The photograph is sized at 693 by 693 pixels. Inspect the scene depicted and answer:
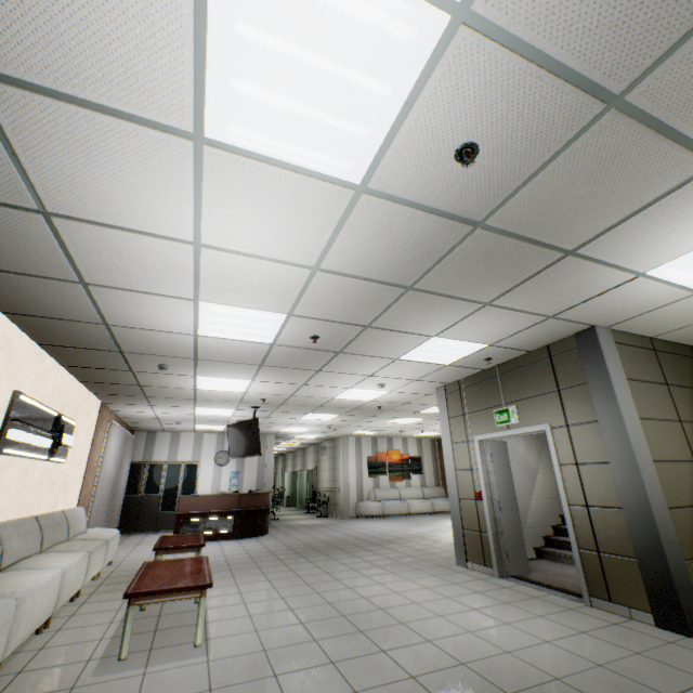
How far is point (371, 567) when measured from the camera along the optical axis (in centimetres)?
622

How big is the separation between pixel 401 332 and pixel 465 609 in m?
3.45

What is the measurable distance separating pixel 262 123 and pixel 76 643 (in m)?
5.06

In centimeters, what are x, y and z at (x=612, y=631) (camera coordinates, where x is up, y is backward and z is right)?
(-287, -349, 267)

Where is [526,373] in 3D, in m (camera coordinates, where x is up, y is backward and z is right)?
(-0.41, -5.41, 2.81)

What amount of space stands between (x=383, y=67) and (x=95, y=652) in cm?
523

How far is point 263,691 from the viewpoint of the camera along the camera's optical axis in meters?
2.63

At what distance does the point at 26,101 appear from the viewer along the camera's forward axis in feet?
5.70

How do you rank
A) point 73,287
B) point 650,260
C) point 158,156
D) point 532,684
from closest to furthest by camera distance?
1. point 158,156
2. point 532,684
3. point 650,260
4. point 73,287

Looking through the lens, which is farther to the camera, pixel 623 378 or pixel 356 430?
pixel 356 430

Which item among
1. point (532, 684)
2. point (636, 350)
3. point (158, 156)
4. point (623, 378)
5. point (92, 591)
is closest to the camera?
point (158, 156)

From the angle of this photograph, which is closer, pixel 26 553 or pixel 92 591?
pixel 26 553

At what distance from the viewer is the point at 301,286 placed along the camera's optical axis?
11.3 feet

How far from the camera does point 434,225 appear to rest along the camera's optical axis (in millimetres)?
2660

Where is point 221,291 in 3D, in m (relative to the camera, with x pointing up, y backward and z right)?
(0.55, -3.51, -1.27)

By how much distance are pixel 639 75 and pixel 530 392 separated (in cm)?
438

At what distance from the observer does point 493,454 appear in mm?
6180

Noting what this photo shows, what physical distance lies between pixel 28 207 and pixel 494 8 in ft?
9.84

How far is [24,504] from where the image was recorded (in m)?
4.93

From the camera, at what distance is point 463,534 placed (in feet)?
20.5

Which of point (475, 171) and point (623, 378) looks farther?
point (623, 378)

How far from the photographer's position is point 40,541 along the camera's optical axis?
16.1ft

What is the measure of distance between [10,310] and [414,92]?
15.0 ft
